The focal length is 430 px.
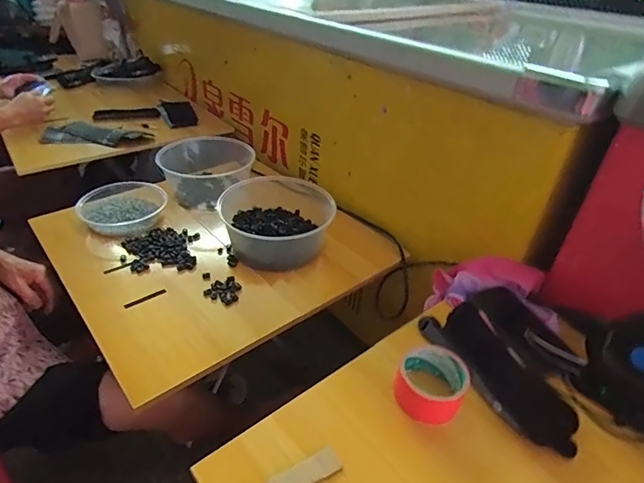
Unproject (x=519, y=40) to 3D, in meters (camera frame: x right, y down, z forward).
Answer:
(0.935, -0.954, 2.115)

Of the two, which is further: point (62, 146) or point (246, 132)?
point (246, 132)

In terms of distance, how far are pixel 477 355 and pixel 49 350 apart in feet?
2.47

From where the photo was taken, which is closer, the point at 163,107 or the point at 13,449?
the point at 13,449

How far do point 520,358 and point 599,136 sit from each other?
1.126ft

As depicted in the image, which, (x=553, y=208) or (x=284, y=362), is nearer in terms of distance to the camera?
(x=553, y=208)

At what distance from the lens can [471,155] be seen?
3.100 feet

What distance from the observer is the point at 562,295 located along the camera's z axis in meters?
0.74

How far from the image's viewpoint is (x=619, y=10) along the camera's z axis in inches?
76.73

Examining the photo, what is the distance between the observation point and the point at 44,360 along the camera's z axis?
73.4 centimetres

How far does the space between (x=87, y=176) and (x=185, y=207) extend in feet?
1.94

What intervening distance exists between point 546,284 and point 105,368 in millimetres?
785

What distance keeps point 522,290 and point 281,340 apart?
637 mm

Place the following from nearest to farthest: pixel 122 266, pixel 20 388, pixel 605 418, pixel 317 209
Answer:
pixel 605 418 → pixel 20 388 → pixel 122 266 → pixel 317 209

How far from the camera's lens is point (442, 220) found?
1000mm

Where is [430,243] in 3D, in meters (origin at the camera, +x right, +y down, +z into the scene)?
(0.252, 0.005, 1.020)

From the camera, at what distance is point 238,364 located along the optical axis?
3.696 ft

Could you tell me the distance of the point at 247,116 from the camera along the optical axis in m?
1.40

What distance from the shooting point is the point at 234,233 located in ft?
2.79

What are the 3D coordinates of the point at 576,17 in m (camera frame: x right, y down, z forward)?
(1.131, -0.995, 1.999)

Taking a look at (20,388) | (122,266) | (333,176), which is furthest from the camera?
(333,176)

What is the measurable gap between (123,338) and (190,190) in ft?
1.47

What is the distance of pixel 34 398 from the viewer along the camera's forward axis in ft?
2.25
